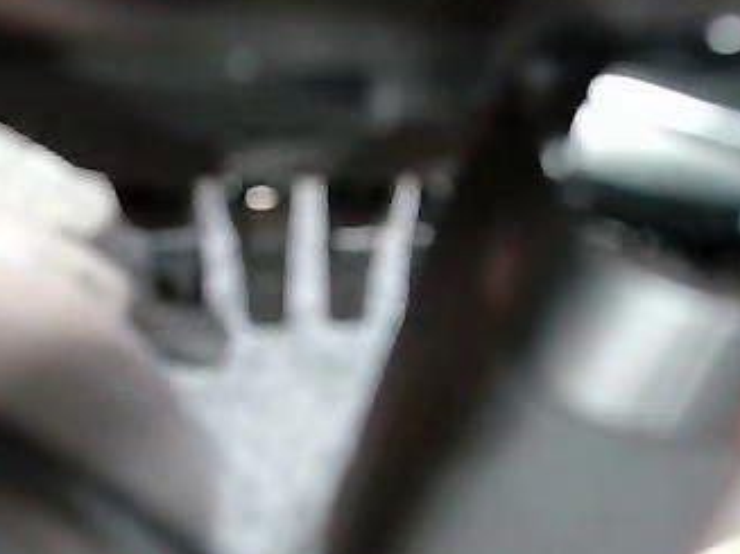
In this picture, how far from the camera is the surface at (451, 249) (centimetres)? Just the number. 6.4
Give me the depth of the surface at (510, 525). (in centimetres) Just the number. 5.9
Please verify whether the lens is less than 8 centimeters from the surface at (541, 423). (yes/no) yes
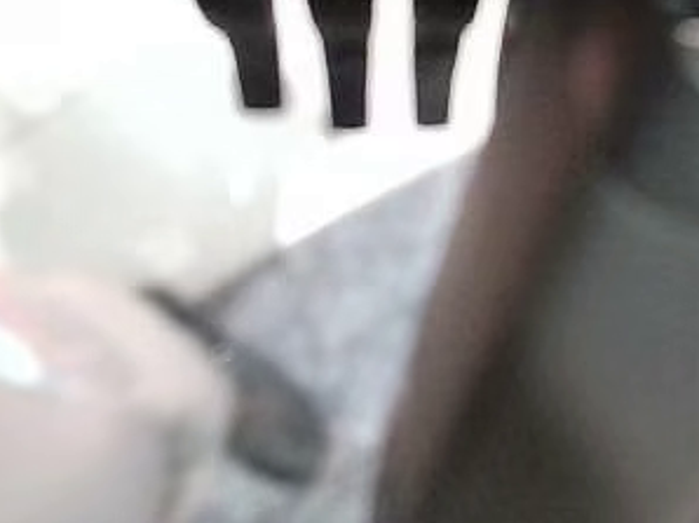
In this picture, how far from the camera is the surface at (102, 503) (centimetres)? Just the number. 15.2
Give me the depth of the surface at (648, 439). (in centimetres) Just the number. 6.9
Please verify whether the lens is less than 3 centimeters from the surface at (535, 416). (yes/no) no
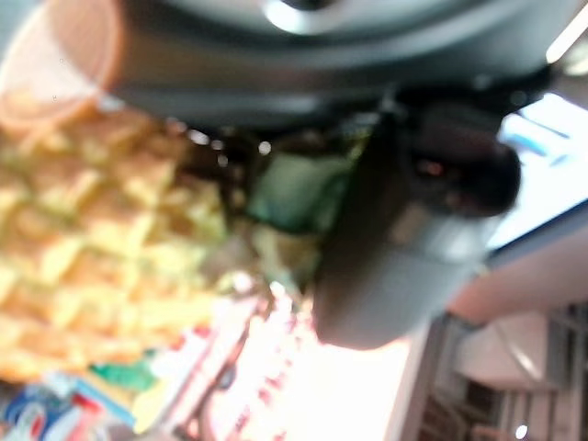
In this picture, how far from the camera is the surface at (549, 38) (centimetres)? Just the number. 5.2
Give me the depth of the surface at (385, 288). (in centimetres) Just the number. 6.5
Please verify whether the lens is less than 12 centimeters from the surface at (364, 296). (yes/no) yes
